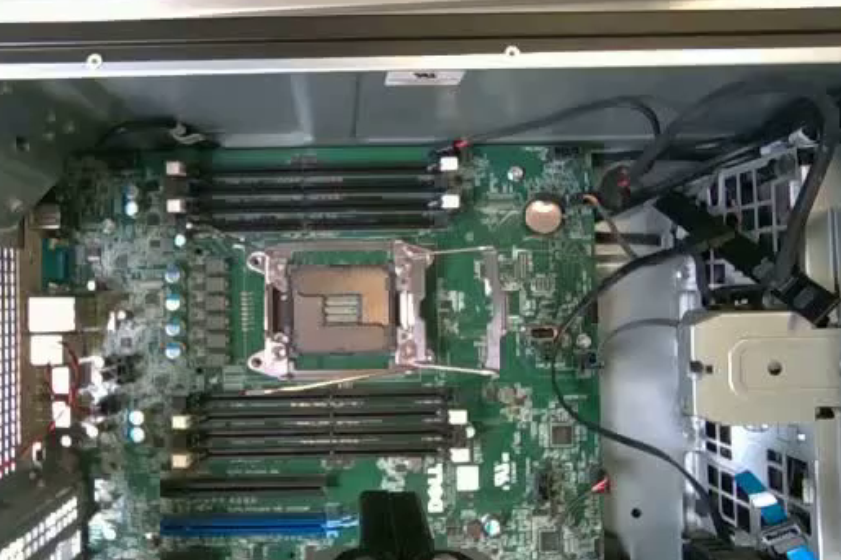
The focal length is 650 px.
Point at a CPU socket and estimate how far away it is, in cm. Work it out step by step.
Pixel: (340, 297)
Opposite edges: (266, 310), (419, 307)
Size in the image = √((419 - 266)² + (310 - 307)²) = 153 px
True size ≈ 8.5 cm
Distance from the camera = focal length · true size / size in the image = 650 · 8.5 / 153 = 36.1 cm
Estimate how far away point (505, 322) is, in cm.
35.8
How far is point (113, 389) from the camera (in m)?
0.357
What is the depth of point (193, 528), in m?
0.346
